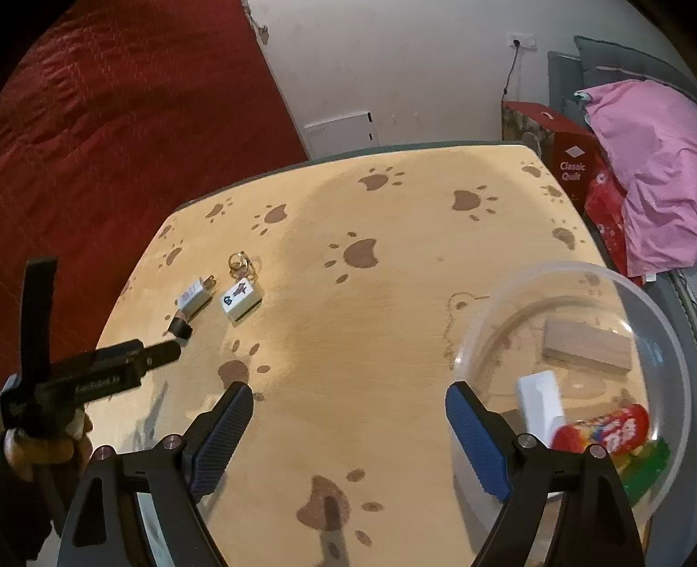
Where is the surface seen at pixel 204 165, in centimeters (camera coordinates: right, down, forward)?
(-45.3, -38.4, 73.7)

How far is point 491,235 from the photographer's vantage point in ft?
0.850

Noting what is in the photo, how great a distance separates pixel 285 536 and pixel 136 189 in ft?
2.364

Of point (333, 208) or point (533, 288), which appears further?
point (333, 208)

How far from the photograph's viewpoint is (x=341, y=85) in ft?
4.173

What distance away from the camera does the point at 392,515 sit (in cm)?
13.6

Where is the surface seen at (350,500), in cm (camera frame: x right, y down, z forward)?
(0.1, 15.0, 15.0)

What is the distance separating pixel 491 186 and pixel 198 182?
0.774 m

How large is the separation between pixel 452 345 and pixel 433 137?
158.4 cm

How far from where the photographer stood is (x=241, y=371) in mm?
240

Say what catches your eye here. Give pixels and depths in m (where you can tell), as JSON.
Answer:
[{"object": "red curtain", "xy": [125, 127]}, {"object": "red candy tube", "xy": [603, 430]}, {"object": "wooden block", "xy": [587, 347], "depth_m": 0.150}, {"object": "red quilt box", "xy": [574, 167]}, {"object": "white block", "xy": [540, 405], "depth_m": 0.139}, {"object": "clear bowl", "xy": [574, 284]}]

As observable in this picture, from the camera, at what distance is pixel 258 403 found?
216 millimetres

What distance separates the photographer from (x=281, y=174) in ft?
1.544

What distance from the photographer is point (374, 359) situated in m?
0.214

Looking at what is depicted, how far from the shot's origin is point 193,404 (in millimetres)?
232

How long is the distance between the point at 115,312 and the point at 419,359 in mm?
552

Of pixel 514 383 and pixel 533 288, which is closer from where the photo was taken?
pixel 514 383

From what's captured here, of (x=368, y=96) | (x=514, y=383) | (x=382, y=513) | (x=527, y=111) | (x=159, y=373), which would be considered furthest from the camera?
(x=368, y=96)
